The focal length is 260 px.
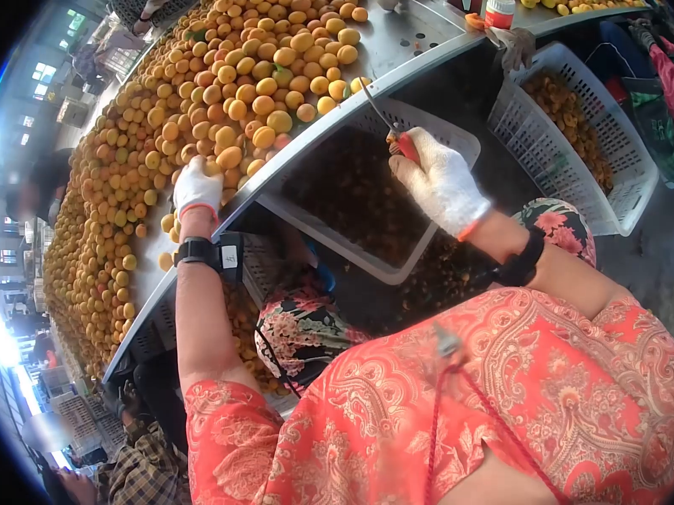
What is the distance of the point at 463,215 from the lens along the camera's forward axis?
233mm

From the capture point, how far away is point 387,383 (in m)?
0.205

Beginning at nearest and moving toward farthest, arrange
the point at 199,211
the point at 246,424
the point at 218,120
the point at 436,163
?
the point at 246,424 < the point at 436,163 < the point at 199,211 < the point at 218,120

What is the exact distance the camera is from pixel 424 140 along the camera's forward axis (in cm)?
24.7

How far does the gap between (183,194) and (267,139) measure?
0.166 m

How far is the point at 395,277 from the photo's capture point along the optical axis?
49.6 centimetres

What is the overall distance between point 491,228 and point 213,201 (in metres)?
0.366

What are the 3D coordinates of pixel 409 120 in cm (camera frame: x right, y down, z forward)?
(16.3, -30.8, 52.6)

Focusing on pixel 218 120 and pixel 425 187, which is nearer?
pixel 425 187

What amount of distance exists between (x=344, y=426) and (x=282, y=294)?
1.042 ft

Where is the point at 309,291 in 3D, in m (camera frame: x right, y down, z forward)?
(-0.054, 0.076, 0.503)

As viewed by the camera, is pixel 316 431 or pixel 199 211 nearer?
pixel 316 431

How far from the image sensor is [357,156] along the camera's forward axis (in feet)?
2.319

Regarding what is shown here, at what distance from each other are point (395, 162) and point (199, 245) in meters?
0.270

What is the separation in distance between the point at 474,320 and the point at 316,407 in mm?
176

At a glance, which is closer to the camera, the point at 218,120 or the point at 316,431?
the point at 316,431

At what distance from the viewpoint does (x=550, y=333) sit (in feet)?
0.479

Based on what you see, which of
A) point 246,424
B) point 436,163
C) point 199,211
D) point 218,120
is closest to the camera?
point 246,424

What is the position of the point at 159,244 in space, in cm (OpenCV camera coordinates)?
(-45.1, -1.8, 54.0)

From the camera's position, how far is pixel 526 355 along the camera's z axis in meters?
0.148

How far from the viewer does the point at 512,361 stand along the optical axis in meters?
0.153

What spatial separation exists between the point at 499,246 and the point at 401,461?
21.8 cm

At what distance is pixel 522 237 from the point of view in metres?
0.216
